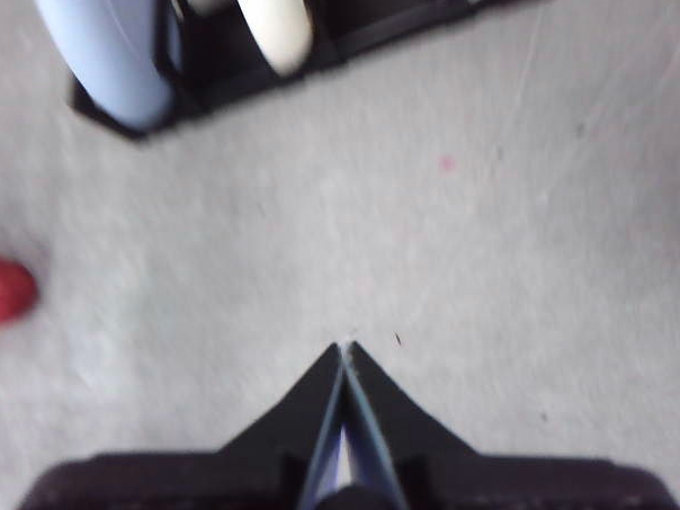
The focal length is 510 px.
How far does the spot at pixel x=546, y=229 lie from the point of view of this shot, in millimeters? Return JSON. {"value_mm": 337}
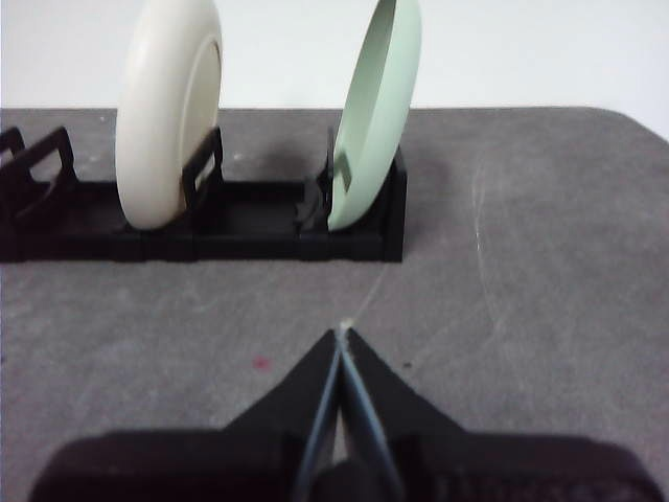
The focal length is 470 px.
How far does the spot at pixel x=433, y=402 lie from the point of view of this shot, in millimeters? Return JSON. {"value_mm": 271}
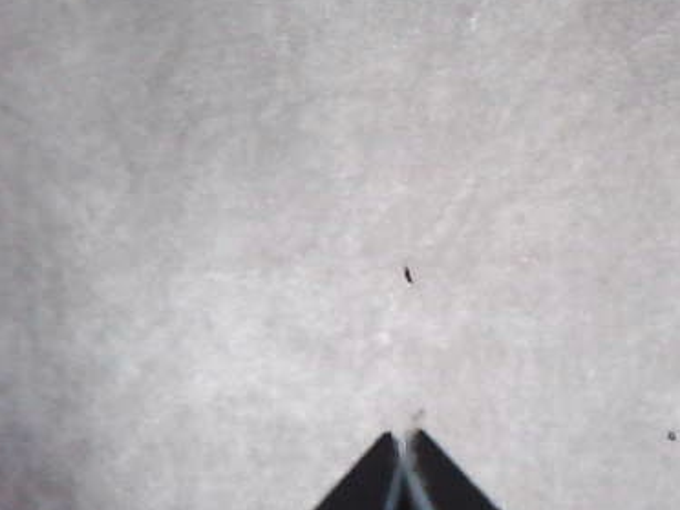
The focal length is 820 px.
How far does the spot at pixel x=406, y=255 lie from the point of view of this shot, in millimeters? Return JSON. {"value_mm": 298}
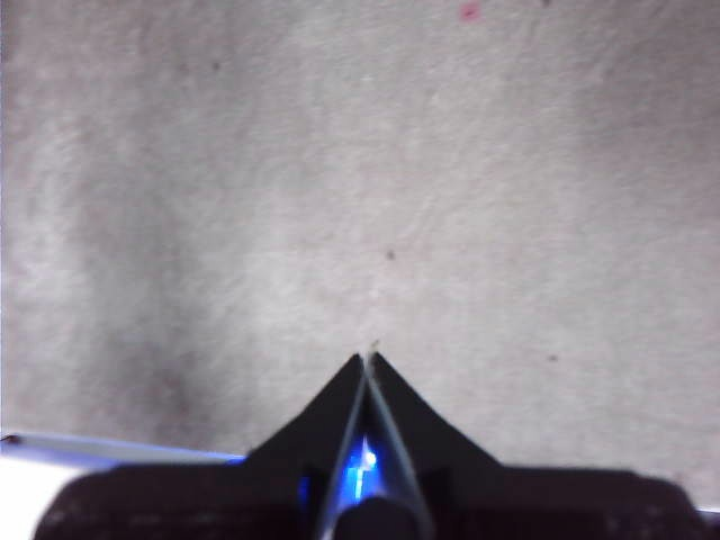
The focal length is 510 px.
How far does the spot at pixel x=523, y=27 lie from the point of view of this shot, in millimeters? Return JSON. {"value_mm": 261}
